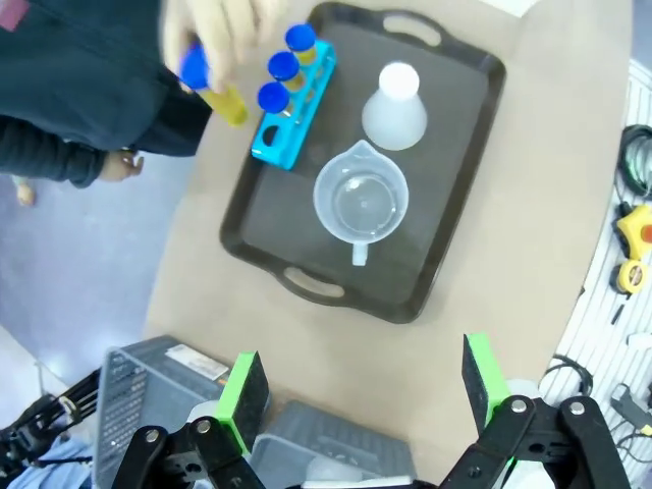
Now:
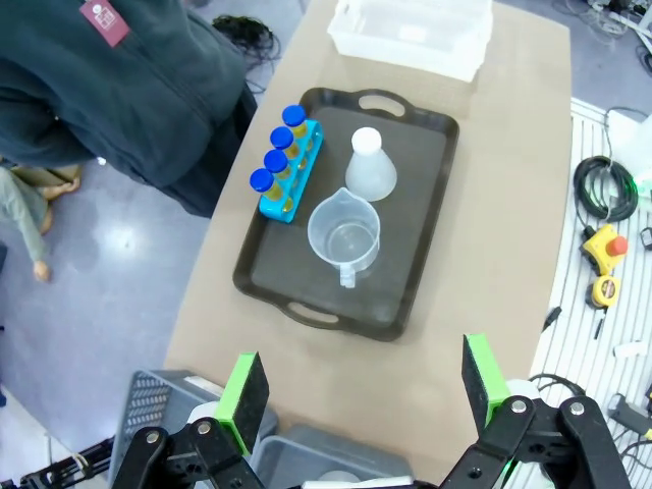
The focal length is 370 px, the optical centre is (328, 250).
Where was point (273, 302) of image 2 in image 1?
[267, 267]
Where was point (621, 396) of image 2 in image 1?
[626, 388]
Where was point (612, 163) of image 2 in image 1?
out of view
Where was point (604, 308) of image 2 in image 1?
[627, 294]
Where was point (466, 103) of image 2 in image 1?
[513, 40]
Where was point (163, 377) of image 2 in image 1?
[142, 358]
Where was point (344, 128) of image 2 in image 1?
[363, 53]
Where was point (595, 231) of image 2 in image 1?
[631, 209]
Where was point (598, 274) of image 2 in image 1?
[627, 256]
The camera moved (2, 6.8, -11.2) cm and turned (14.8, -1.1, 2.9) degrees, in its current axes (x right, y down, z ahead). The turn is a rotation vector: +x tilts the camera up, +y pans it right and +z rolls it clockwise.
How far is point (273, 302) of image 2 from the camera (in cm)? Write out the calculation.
Match in image 1: (267, 267)
Lens distortion: small
With the camera's turn undone = (267, 267) rotated by (-14.8, 1.1, -2.9) degrees = (275, 369)
Shift in y = 369 − 302 = 67 px
Pixels from centre = 369 − 250 = 119 px
Depth = (focal length × move down − pixels from centre × move ahead) / shift = (370 × 6.8 − 119 × (-11.2)) / 67 = (2516 − (-1332.8)) / 67 = 3848.8 / 67 = 57.4 cm
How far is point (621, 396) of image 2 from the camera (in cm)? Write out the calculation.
Match in image 1: (626, 388)
Lens distortion: too large to triangulate
Depth ≈ 54.5 cm
